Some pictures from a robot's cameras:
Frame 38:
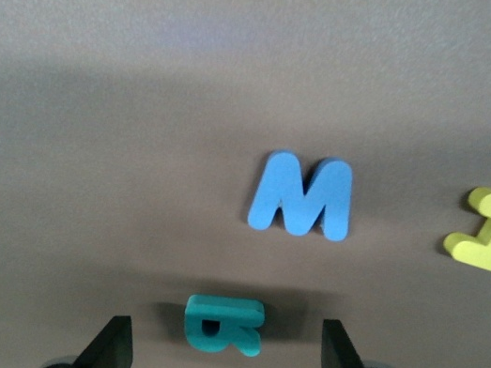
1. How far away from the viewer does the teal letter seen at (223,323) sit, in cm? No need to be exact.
I'd say 16 centimeters.
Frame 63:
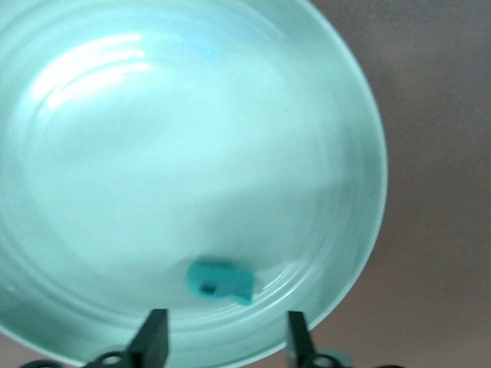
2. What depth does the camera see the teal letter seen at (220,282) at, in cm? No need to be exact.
It's 18 centimeters away.
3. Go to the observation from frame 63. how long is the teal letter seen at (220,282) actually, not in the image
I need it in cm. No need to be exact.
around 3 centimeters
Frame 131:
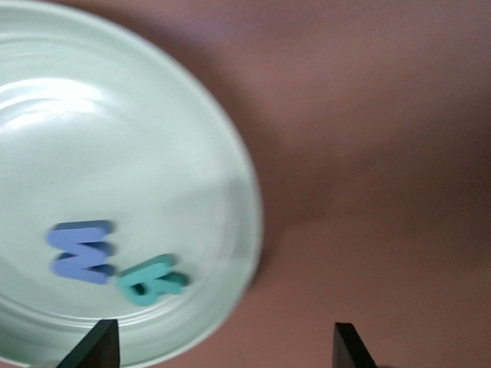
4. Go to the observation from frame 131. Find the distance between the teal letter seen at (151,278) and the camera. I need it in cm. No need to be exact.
The depth is 21 centimeters.
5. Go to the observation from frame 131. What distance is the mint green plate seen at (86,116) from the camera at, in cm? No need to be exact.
It's 17 centimeters away.
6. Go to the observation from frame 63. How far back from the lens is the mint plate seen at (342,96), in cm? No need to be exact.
It's 14 centimeters away.
